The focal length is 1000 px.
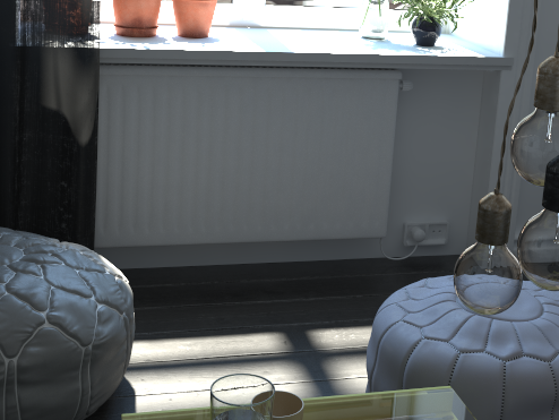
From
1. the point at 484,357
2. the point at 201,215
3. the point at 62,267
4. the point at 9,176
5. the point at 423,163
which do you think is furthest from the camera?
the point at 423,163

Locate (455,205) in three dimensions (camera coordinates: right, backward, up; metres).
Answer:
(0.64, -3.61, 0.02)

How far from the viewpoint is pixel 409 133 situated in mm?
3480

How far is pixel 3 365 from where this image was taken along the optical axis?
2.24 metres

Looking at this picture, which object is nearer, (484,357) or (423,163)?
(484,357)

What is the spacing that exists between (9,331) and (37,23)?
1.00 m

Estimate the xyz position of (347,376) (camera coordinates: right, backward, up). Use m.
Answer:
(0.19, -2.76, -0.45)

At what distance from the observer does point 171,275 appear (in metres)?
3.37

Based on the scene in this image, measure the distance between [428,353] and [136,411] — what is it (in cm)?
80

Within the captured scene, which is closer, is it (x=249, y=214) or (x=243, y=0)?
(x=249, y=214)

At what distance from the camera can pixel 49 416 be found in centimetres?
233

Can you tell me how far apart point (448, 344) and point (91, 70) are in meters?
1.35

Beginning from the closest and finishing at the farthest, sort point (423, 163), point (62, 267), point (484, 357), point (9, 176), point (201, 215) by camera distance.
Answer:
1. point (484, 357)
2. point (62, 267)
3. point (9, 176)
4. point (201, 215)
5. point (423, 163)

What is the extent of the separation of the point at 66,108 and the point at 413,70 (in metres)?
1.19

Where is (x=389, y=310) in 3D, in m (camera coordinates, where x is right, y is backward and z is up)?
(0.26, -2.34, -0.23)

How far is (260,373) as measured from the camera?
9.06 ft

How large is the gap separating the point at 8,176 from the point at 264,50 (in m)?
0.85

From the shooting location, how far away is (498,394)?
2.07 meters

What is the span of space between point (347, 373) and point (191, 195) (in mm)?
847

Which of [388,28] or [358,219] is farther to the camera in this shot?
[388,28]

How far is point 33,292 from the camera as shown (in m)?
2.32

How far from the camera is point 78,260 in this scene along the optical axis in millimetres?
2520

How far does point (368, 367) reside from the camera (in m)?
2.33
